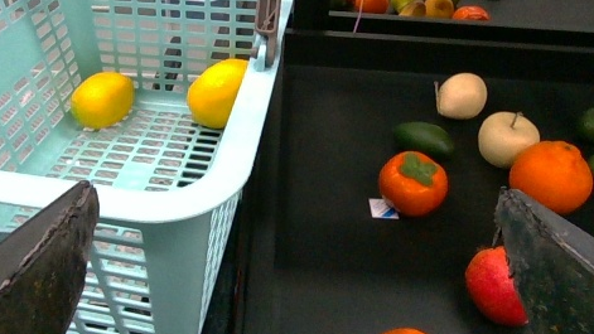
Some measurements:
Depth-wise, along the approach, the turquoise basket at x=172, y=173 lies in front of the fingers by 0.311 m.
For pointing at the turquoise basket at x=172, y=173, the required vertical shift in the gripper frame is down.
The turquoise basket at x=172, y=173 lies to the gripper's left.
